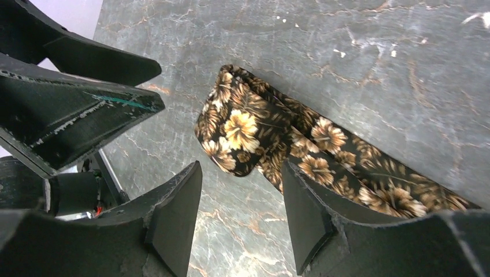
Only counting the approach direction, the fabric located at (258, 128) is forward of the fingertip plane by 0.024 m.
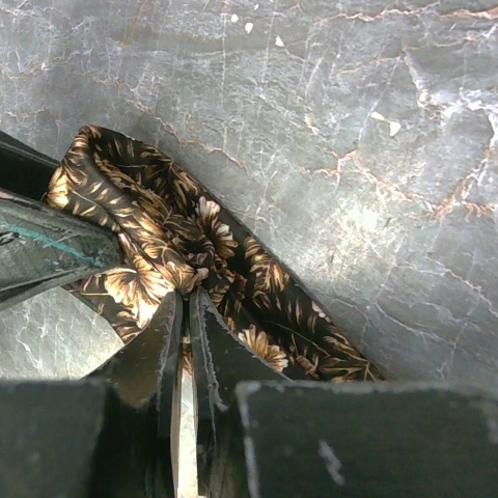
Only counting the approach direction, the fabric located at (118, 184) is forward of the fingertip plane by 0.028 m.
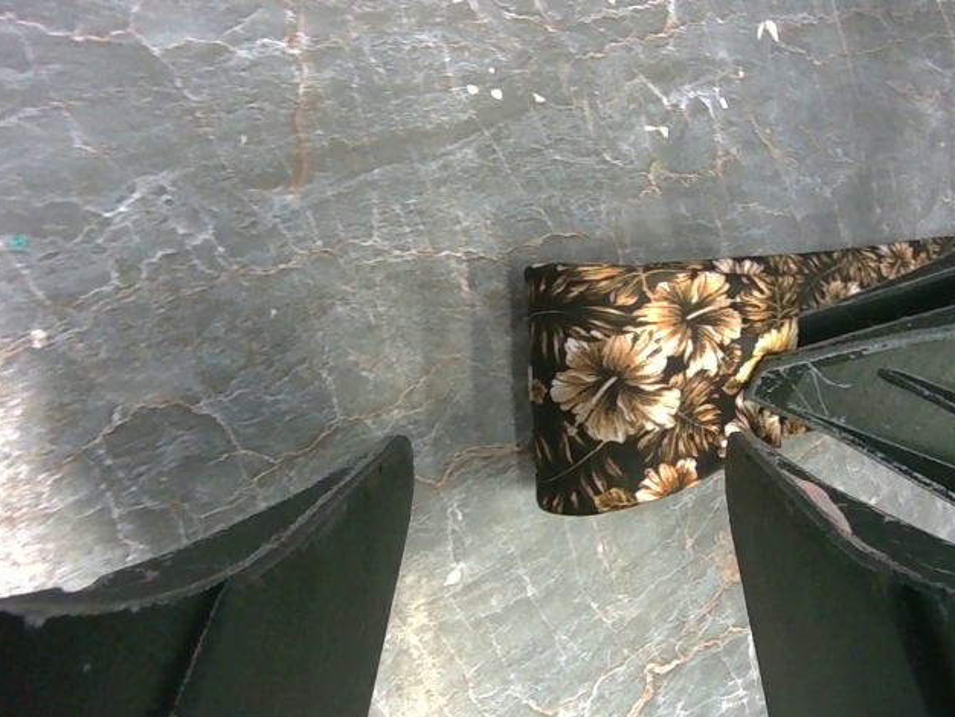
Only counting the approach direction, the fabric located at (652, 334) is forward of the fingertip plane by 0.024 m.
